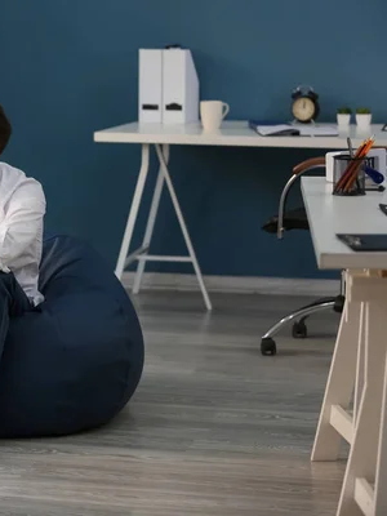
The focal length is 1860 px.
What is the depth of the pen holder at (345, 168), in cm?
489.1
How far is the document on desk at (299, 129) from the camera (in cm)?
713.6
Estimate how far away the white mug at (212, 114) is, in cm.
749.1
